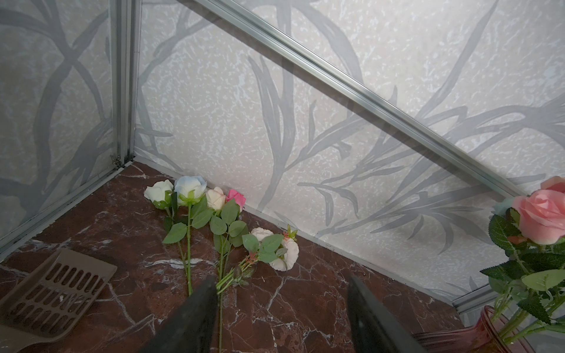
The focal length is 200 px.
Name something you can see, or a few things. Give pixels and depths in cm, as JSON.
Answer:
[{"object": "brown scoop", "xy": [55, 290], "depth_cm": 28.8}]

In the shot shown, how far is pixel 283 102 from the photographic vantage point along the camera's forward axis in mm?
440

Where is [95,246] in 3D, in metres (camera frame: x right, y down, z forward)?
(-0.328, 0.117, 0.348)

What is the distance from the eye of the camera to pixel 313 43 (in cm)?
37.5

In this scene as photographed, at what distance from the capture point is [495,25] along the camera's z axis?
1.103 feet

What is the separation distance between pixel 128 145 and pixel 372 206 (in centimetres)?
67.7

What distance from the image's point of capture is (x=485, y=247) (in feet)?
1.98

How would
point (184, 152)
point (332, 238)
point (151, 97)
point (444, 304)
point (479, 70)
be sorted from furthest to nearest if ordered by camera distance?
1. point (444, 304)
2. point (332, 238)
3. point (184, 152)
4. point (151, 97)
5. point (479, 70)

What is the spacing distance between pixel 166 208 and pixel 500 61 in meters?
0.71

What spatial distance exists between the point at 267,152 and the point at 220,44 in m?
0.24

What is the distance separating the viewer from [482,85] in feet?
1.26

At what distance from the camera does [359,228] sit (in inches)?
24.14

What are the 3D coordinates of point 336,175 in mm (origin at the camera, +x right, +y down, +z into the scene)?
(146, -1, 525)

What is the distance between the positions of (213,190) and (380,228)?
19.58 inches

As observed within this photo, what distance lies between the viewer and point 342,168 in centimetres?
51.2

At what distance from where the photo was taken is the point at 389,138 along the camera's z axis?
0.46 m

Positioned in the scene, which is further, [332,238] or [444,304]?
[444,304]
